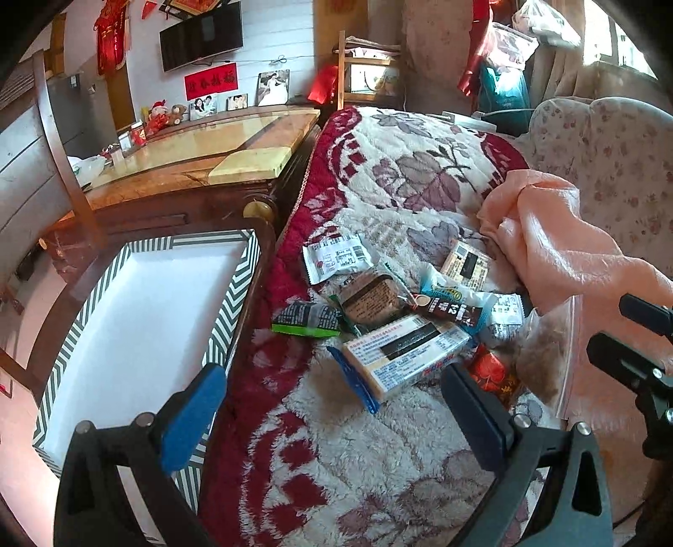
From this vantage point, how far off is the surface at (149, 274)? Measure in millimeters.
Estimated at 286 mm.
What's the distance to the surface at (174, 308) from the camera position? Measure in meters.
Looks like 0.249 m.
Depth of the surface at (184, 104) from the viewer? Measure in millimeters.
1452 mm or so.
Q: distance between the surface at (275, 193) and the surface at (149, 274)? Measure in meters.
0.362 m
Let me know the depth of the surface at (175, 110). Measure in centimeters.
Estimated at 145.6 cm.
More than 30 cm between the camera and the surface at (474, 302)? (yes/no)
No.
